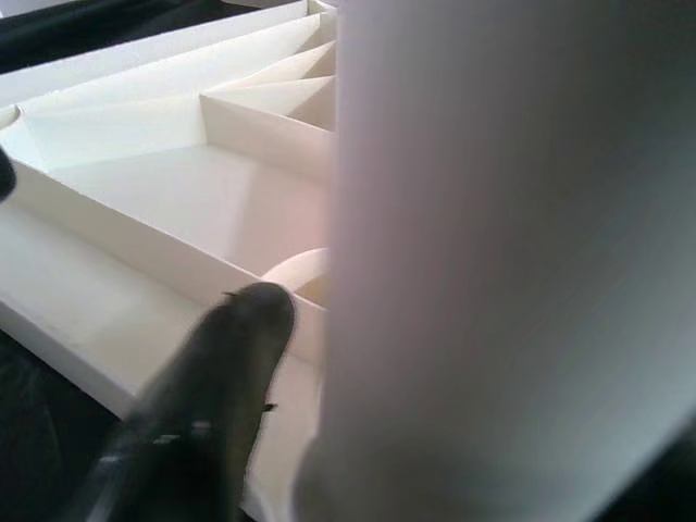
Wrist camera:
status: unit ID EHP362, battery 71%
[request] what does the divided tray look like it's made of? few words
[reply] white plastic, by the look
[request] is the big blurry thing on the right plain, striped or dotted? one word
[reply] plain
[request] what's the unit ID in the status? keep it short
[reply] EHP362
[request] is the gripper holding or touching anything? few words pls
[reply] can't tell from this view
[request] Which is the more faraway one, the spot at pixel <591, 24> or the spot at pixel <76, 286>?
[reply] The spot at pixel <76, 286>.
